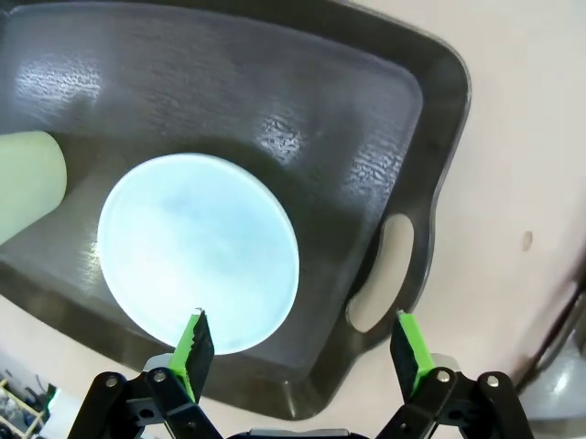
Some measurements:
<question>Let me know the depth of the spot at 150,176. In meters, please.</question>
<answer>Close to 0.149 m.</answer>
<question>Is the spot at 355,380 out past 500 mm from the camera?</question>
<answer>no</answer>
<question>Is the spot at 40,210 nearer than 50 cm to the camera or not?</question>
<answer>yes</answer>
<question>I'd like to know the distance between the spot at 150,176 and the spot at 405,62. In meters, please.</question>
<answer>Close to 0.152 m.</answer>
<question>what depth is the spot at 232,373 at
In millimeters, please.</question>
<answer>It's 255 mm away.</answer>
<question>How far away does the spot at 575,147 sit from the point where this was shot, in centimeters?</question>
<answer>17.7 cm, roughly.</answer>
